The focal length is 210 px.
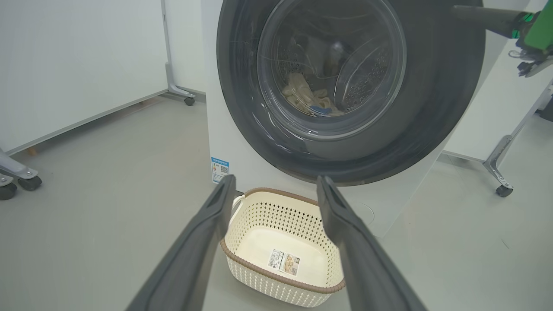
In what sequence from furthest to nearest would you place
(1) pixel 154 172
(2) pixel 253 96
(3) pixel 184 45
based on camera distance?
(3) pixel 184 45 > (1) pixel 154 172 > (2) pixel 253 96

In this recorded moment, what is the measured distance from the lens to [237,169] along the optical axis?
690 mm

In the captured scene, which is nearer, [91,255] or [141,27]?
[91,255]

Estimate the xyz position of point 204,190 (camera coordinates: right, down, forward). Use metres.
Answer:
(-0.262, 0.148, 0.777)

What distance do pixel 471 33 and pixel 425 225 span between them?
67.6cm

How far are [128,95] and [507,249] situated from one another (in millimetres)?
1836

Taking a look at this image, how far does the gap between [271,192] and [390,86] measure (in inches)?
15.36

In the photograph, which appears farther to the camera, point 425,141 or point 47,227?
point 47,227

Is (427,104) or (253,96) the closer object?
(427,104)

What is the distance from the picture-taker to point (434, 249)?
0.657 m

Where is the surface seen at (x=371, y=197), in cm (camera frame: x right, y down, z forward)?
(26.1, 12.9, 57.4)

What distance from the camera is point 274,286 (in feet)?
1.386

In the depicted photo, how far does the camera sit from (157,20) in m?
1.204

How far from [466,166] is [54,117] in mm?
2033

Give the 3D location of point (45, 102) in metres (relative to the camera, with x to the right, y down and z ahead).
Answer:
(-0.933, -0.196, 0.802)

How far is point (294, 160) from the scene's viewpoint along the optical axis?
1.698 feet

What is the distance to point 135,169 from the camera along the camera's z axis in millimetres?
825

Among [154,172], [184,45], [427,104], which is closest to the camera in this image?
[427,104]

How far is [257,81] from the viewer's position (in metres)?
0.514

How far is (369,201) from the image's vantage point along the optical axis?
58.2 centimetres

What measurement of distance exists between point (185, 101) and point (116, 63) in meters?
0.451

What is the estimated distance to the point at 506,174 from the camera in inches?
43.57

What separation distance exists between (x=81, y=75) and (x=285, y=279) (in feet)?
3.884
